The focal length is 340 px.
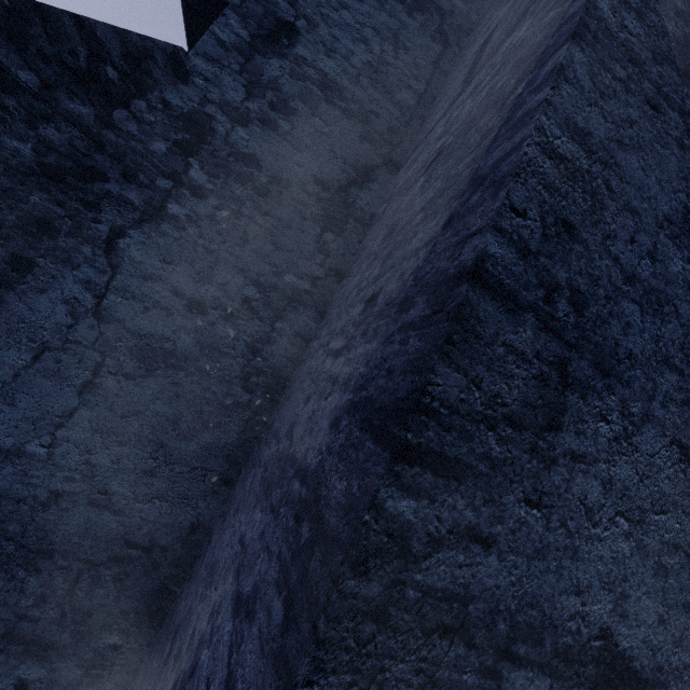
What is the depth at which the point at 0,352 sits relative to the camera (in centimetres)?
272

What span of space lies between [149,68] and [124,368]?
2738mm

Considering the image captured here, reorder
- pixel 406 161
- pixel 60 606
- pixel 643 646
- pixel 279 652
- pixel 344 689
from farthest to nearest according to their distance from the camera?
pixel 406 161 → pixel 60 606 → pixel 643 646 → pixel 279 652 → pixel 344 689

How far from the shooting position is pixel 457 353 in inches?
42.5

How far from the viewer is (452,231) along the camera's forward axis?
149 cm

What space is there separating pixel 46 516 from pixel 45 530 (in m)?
0.10

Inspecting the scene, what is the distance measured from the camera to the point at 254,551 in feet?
5.51

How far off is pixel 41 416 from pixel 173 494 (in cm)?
121

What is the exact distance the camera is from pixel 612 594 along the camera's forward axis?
1.18 metres

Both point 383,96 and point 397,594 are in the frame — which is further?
point 383,96

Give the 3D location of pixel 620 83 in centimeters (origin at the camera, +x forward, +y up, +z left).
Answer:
(147, 112, -118)

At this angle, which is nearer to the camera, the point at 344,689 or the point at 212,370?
the point at 344,689

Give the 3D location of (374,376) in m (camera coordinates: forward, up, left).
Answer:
(1.44, -0.13, -0.12)

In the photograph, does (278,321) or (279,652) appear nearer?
(279,652)

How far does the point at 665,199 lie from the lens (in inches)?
58.8

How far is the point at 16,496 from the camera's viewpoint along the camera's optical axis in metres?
2.66

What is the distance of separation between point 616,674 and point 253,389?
2.85 metres

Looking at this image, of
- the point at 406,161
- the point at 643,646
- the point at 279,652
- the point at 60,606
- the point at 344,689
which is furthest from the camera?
the point at 406,161

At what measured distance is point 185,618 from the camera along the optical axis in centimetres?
225

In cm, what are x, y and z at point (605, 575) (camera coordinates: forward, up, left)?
(118, -79, -89)

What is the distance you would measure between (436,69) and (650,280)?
4.42 meters

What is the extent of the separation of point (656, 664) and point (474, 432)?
3.64ft

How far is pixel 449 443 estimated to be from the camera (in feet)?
3.41
